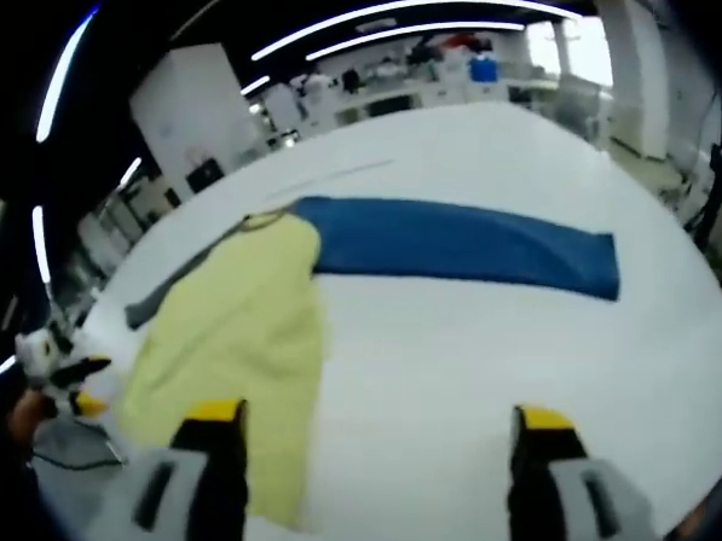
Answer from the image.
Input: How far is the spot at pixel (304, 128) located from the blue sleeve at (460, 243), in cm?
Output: The straight-line distance between the spot at pixel (304, 128) and the blue sleeve at (460, 243) is 243.8 cm.
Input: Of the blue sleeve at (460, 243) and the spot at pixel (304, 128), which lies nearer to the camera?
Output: In this photo, of the blue sleeve at (460, 243) and the spot at pixel (304, 128), the one closer to the camera is the blue sleeve at (460, 243).
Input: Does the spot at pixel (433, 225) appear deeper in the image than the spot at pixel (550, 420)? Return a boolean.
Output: True
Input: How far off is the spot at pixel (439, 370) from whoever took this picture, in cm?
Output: The camera depth at the spot at pixel (439, 370) is 14.9 cm.
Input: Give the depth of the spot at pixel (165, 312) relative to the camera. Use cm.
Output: Measured from the camera, the spot at pixel (165, 312) is 33.2 cm away.
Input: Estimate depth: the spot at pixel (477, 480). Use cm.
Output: The distance between the camera and the spot at pixel (477, 480) comes out to 9.0 cm.
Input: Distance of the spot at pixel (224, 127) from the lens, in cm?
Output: The spot at pixel (224, 127) lies at roughly 232.8 cm from the camera.
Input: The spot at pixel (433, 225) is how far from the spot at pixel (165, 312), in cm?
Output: Measured in 3D, the distance from the spot at pixel (165, 312) to the spot at pixel (433, 225) is 43.0 cm.
